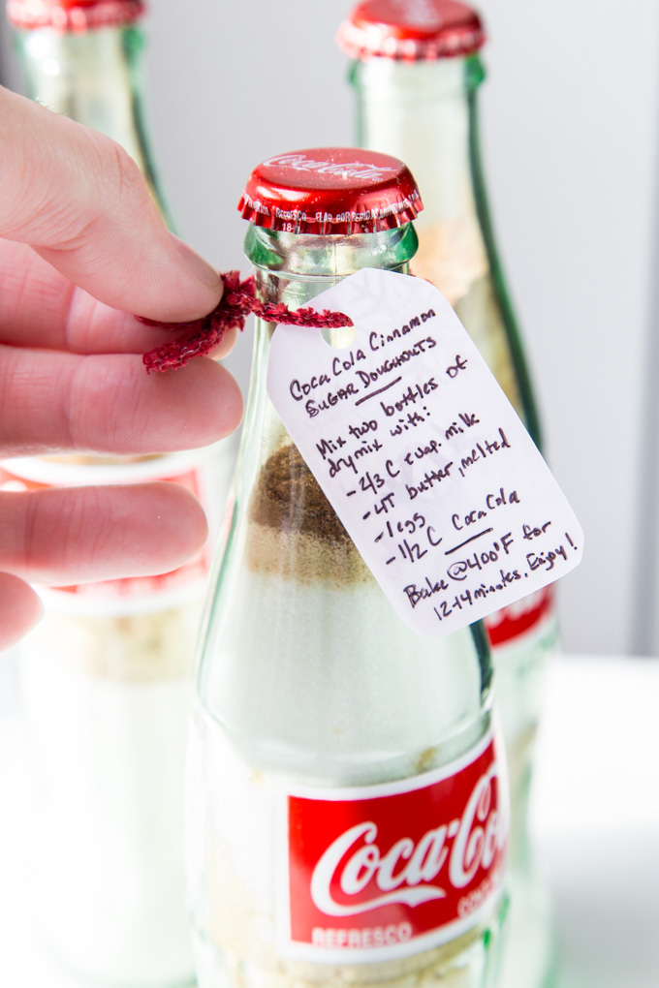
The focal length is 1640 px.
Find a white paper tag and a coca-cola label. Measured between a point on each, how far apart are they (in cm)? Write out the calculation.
White paper tag: at (422, 455), depth ≈ 29.5 cm
Coca-cola label: at (393, 861), depth ≈ 30.9 cm
Offset in the image plane ≈ 7.6 cm
Depth offset = 30.9 − 29.5 = 1.4 cm
Straight-line distance = √(offset in the image plane² + depth offset²) = √(7.6² + 1.4²) = 7.7 cm
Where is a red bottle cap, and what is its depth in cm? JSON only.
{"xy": [331, 193], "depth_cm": 28.1}
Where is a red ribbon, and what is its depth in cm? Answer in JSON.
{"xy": [227, 320], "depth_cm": 31.0}
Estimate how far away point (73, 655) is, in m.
0.41
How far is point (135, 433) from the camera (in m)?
0.34
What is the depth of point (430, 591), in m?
0.30
